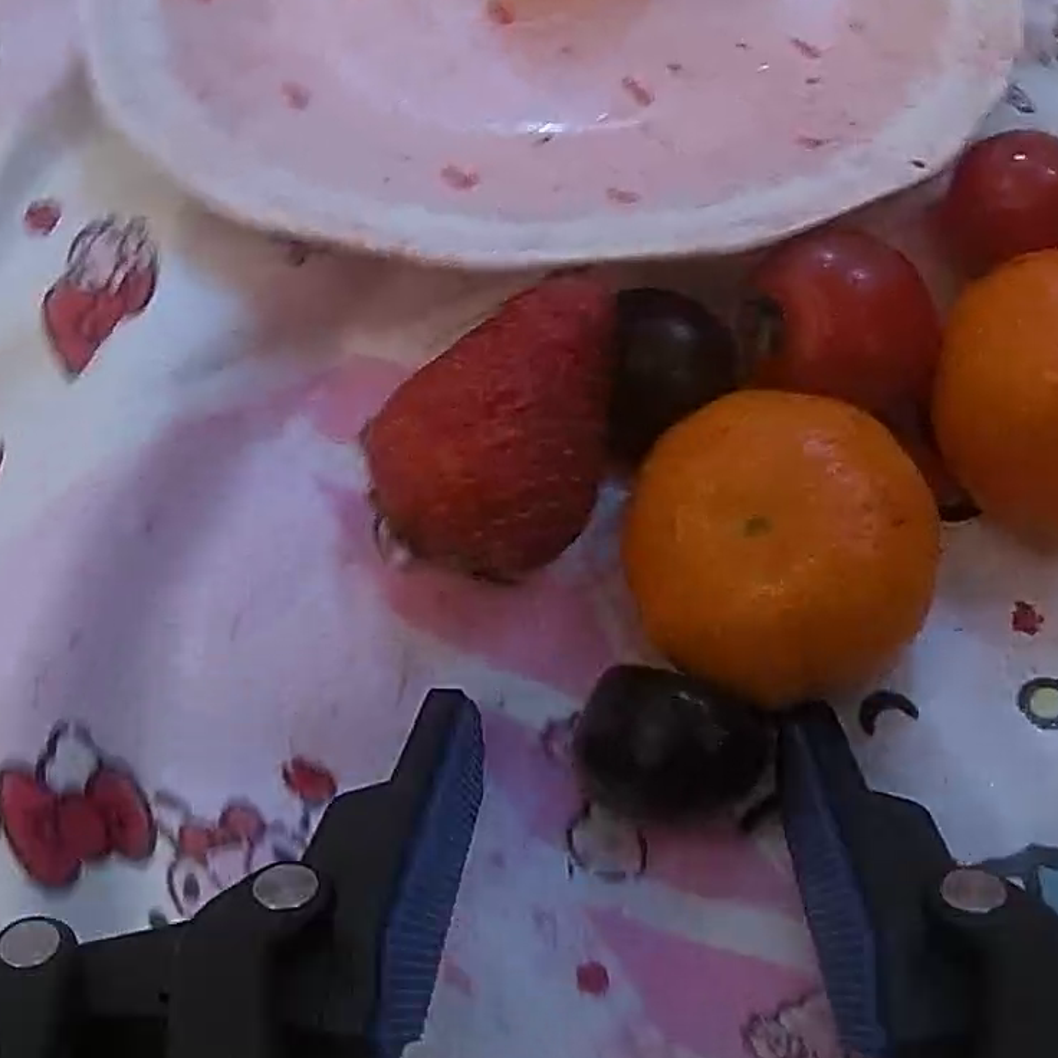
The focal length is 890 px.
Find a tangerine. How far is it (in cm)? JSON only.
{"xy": [782, 545], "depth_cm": 10.7}
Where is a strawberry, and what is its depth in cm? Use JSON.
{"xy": [495, 437], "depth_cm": 11.1}
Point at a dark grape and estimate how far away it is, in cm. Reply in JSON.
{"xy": [672, 742], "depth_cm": 10.7}
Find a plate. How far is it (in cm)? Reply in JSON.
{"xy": [219, 49], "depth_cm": 15.1}
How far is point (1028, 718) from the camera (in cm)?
11.7
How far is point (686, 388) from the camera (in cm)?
12.7
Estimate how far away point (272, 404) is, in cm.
13.2
